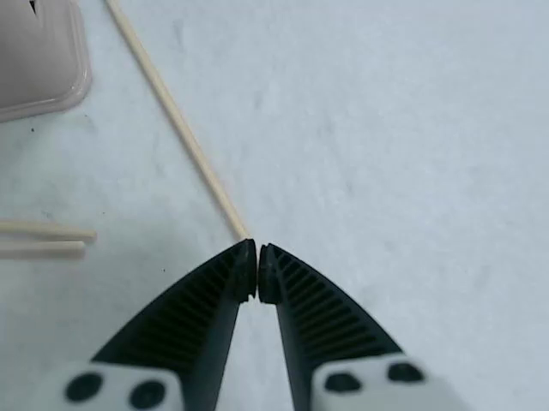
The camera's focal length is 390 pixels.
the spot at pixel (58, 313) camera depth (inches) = 7.5
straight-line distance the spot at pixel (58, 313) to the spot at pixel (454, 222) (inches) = 7.9
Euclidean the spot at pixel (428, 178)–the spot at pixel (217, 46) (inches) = 5.3
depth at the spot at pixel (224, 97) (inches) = 8.3
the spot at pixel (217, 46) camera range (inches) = 8.5
